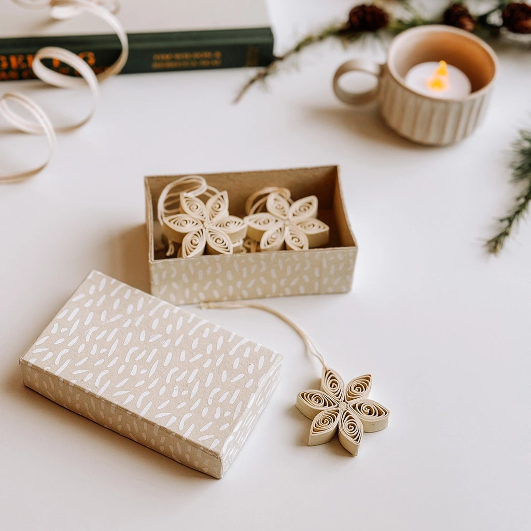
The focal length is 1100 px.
Measure the width of the ceramic mug near (420,106) from the image.

9.0cm

Ignore everything else; how wide is the kraft paper box near (154,373)?

6.3cm

Which is the more distant of the ceramic mug near (420,106) and the kraft paper box near (154,373)?

The ceramic mug

The kraft paper box near (154,373) — how long is it?

10.6cm

